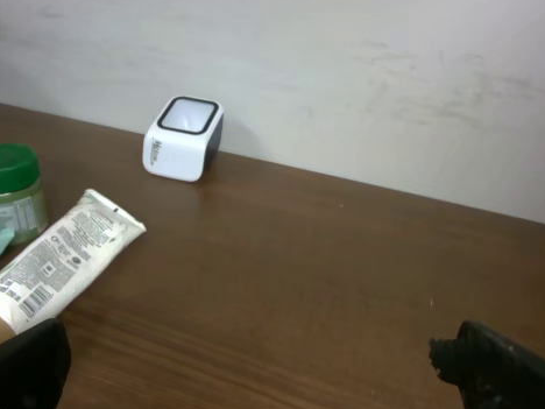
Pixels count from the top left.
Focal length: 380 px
viewer distance to the scanner seen at (184, 139): 51.1 cm
the surface at (284, 14) distance from the scanner seen at (184, 139): 22.6 cm
camera range to the surface at (191, 167): 51.9 cm
nearer item, the surface at (79, 281) vs the surface at (261, 185): the surface at (79, 281)
point-to-point distance the surface at (309, 295)–the surface at (79, 281): 20.7 cm
farther from camera (the surface at (309, 295) vs the surface at (284, 14)): the surface at (284, 14)
camera range to the surface at (543, 369): 6.9 cm
d(the surface at (261, 185), the surface at (543, 369)): 49.9 cm
